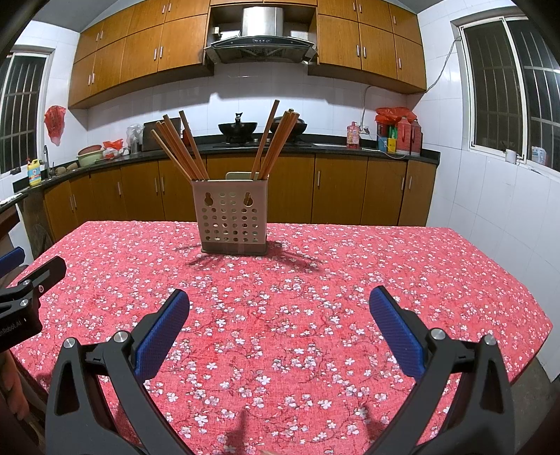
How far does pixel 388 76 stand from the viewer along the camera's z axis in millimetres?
1385

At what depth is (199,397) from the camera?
15.1cm

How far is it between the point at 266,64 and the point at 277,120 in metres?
0.70

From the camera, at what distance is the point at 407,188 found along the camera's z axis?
1.59 m

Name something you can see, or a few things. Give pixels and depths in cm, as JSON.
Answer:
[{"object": "perforated holder", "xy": [233, 220], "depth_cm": 37.8}]

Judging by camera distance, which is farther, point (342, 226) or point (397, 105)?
point (397, 105)

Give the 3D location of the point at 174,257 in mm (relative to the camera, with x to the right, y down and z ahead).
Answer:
(-206, 58, 385)

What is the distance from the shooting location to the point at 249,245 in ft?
1.31

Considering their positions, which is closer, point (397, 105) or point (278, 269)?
point (278, 269)

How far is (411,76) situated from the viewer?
1373mm

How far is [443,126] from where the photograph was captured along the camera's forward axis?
1354 millimetres

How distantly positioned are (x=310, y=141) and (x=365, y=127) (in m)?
0.60

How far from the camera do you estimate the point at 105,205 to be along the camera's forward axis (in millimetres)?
1430

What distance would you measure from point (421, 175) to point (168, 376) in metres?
2.02

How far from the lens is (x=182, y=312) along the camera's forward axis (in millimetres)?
98

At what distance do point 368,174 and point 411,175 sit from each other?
42.3 cm

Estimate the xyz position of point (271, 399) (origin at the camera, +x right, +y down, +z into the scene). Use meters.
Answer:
(-0.008, 0.164, 0.159)

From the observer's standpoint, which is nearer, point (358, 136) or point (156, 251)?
point (156, 251)
